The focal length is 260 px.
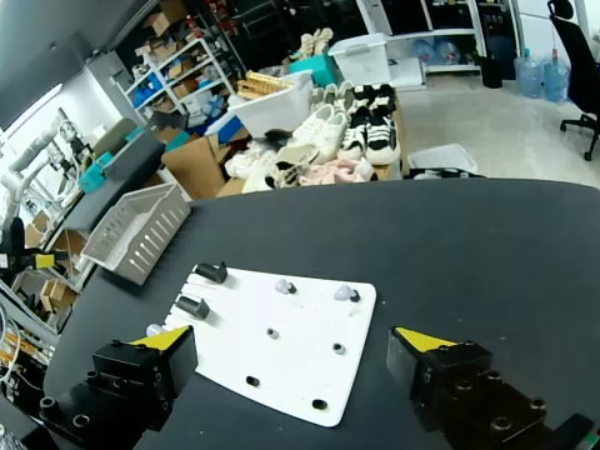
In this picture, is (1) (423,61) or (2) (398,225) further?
(1) (423,61)

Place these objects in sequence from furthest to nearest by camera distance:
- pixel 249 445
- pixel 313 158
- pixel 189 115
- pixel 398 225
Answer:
pixel 189 115, pixel 313 158, pixel 398 225, pixel 249 445

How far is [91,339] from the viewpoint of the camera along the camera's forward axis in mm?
417

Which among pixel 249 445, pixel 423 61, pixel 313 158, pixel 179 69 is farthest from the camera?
pixel 179 69

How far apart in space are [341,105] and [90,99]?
484.4 cm

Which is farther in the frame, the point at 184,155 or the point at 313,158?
the point at 184,155

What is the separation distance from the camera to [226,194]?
1072 mm

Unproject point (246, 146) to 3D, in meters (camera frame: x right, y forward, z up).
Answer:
(-0.430, 2.062, 0.641)

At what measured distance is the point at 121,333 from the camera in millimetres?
392

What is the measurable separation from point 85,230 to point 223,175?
0.927m

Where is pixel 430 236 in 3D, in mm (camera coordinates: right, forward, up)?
(160, 296, -14)

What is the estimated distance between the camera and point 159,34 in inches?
102.73

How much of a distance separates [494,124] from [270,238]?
81.69 inches

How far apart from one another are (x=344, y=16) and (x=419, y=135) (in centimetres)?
200.6

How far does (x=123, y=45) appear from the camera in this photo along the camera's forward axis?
3270mm

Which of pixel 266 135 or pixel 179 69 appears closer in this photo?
pixel 266 135

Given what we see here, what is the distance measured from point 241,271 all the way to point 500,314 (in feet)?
1.096

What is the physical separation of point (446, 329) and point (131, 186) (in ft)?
4.993

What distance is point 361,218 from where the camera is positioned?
1.188 feet

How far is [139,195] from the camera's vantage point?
651 millimetres

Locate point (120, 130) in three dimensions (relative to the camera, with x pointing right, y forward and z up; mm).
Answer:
(-2491, 2901, 1350)

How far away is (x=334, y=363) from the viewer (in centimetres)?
23.4

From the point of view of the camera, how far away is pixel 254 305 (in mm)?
319
